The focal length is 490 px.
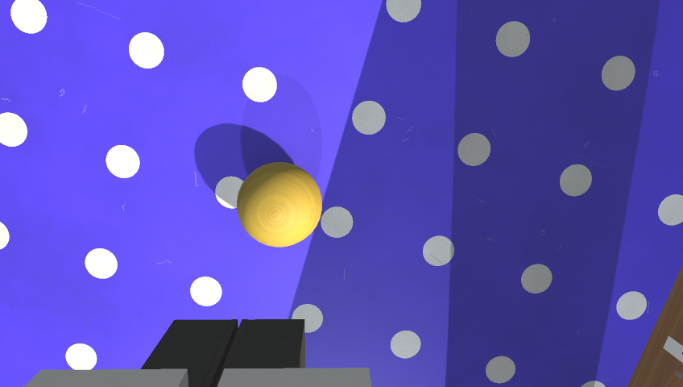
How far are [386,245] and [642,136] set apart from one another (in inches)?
5.55

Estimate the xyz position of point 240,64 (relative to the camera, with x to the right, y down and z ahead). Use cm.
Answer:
(-4.9, -6.2, 23.7)

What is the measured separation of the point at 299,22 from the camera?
0.234m

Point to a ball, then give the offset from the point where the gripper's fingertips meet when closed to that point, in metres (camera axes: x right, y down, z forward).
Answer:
(279, 204), offset (-0.006, -0.025, 0.112)

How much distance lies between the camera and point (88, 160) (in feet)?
0.802

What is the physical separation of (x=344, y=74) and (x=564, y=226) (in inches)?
5.46

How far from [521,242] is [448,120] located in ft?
0.249

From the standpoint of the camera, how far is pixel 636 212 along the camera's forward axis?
256 millimetres

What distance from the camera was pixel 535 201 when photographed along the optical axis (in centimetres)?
25.4

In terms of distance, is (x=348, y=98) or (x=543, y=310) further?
(x=543, y=310)

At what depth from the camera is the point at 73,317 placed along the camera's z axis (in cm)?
26.1

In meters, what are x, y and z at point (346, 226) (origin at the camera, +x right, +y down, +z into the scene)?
(0.003, 0.017, 0.255)

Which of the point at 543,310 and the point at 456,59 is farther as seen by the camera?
the point at 543,310

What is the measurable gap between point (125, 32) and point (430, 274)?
194mm

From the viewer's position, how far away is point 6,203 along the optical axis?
248mm

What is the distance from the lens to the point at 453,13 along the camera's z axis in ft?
0.769

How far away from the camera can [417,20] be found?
23.5cm
